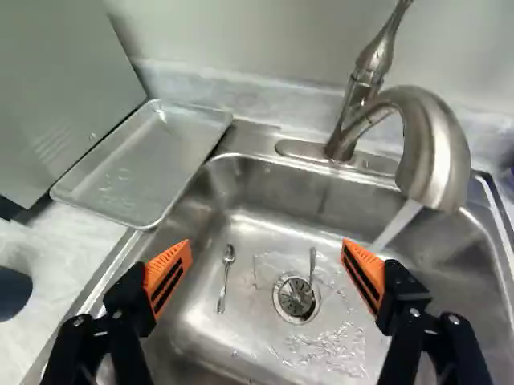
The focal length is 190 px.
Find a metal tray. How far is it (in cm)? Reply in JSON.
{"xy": [148, 164], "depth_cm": 39.5}
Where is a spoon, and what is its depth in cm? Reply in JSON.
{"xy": [226, 277], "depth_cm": 47.8}
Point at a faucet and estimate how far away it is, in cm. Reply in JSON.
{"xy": [437, 151], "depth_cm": 14.2}
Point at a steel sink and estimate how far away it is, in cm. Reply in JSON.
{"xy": [232, 345], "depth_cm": 40.8}
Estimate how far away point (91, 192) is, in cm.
35.9
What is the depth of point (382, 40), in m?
0.235
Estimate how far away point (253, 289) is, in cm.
46.8
